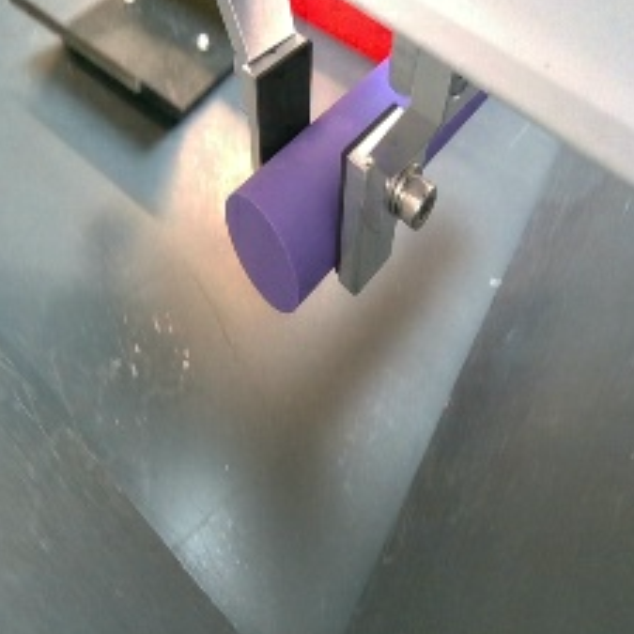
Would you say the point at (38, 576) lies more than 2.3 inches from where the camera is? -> yes
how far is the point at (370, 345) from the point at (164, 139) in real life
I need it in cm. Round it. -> 16 centimeters
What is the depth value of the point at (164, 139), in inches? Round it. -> 11 inches
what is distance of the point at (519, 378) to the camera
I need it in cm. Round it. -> 18 centimeters
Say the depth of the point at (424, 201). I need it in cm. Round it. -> 11 centimeters
